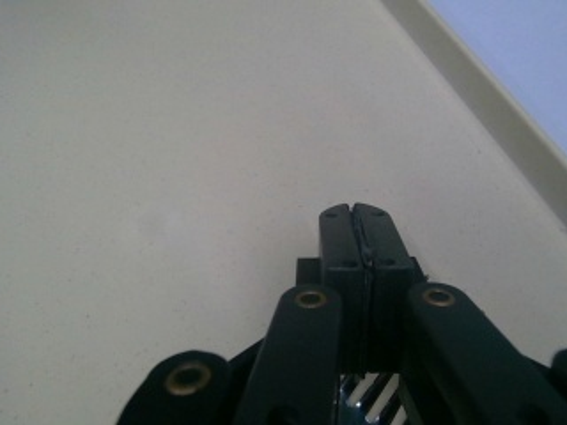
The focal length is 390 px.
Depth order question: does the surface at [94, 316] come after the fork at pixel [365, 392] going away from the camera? Yes
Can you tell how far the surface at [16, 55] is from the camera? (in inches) Approximately 7.4in
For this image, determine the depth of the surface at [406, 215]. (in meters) Approximately 0.130m
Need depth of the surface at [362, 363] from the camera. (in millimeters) Approximately 76mm
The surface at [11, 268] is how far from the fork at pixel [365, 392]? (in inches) Approximately 5.0in
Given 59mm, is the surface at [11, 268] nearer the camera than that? No
